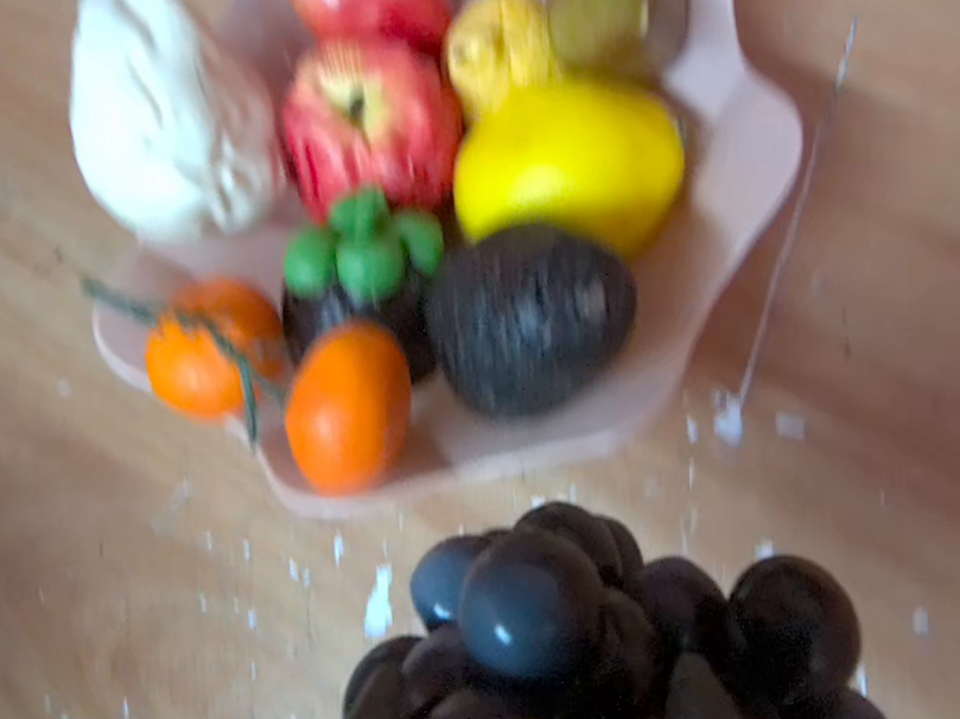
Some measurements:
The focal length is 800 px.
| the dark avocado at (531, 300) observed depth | 21.7 centimetres. |
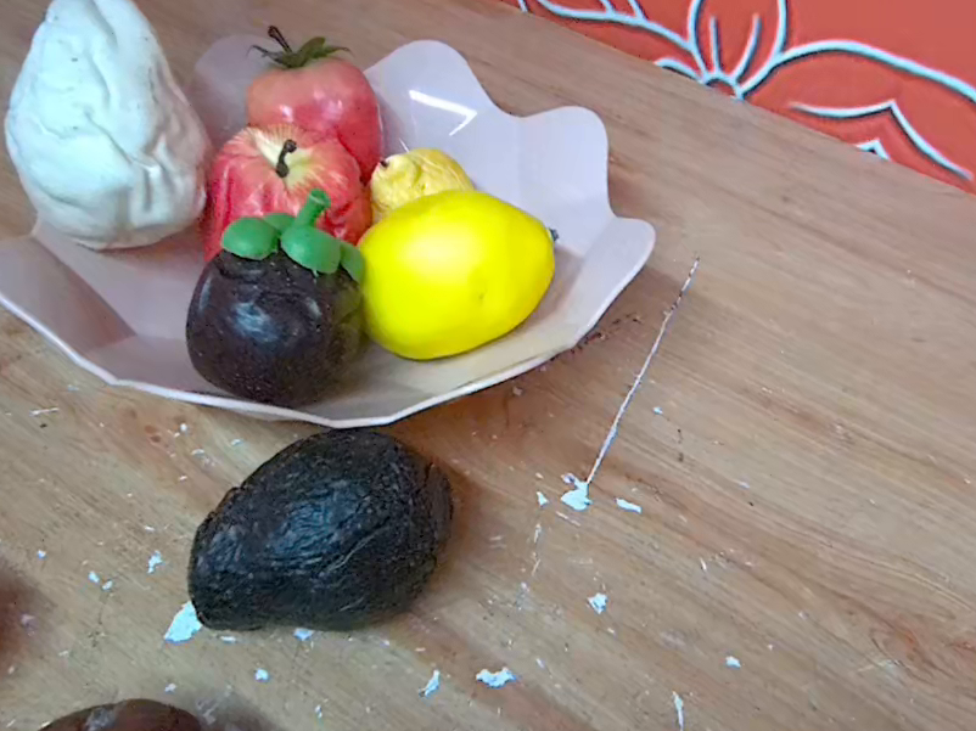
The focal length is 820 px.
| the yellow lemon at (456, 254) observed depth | 31.7 centimetres. |
